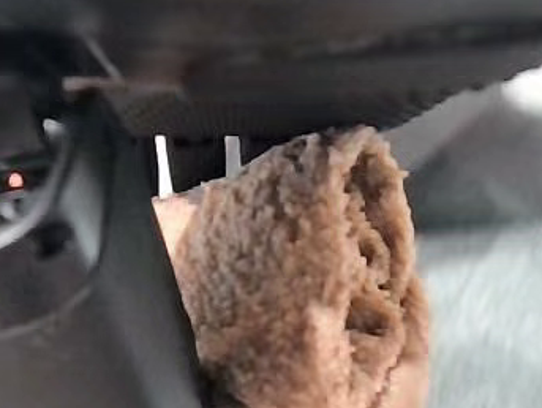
<question>How far apart are pixel (169,326) and pixel (267,141) in real space, point to point?
[a] 3.5 cm [b] 14.0 cm [c] 7.0 cm [d] 27.9 cm</question>
<answer>a</answer>
<question>Pixel (443,98) — depth?
[a] 7.3 cm [b] 14.6 cm [c] 1.9 cm [d] 3.7 cm</question>
<answer>a</answer>
<question>I'd like the distance from the camera to pixel (301,377).
[a] 2.5 cm [b] 7.8 cm [c] 4.4 cm</question>
<answer>b</answer>
<question>Tell which is farther away: pixel (106,51) or pixel (267,141).
[a] pixel (106,51) [b] pixel (267,141)</question>
<answer>b</answer>
<question>Quick check: how far is pixel (443,98) from pixel (301,377)?
[a] 2.3 cm [b] 4.8 cm [c] 10.0 cm [d] 1.1 cm</question>
<answer>b</answer>
